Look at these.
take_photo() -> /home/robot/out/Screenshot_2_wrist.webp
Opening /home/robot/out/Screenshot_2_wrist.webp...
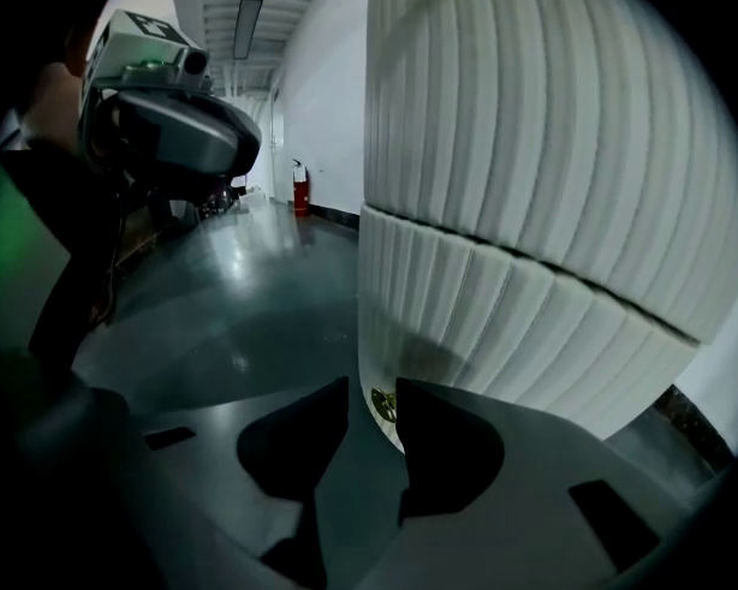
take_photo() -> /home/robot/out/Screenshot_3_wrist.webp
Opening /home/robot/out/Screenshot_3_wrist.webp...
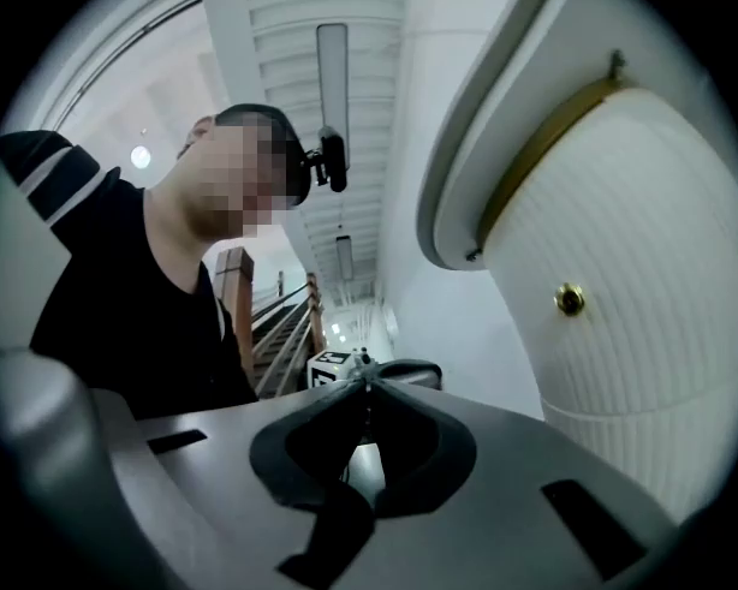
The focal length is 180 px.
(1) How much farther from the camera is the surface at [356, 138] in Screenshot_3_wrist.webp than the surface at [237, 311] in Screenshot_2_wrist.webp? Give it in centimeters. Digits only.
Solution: 105.6
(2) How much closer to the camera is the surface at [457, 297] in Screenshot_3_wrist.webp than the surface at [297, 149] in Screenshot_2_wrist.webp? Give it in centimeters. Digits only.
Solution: 31.2
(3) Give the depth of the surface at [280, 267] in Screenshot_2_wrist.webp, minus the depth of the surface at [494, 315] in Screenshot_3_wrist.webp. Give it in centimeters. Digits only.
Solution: -16.1
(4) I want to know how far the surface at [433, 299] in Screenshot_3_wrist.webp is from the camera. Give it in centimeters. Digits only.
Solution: 150.6
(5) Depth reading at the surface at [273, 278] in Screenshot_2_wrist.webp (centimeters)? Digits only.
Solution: 59.1
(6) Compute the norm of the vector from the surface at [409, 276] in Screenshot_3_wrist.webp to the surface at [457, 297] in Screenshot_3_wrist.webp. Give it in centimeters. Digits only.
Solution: 86.6
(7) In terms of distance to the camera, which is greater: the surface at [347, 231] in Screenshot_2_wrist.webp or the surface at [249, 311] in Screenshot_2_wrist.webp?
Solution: surface at [347, 231] in Screenshot_2_wrist.webp
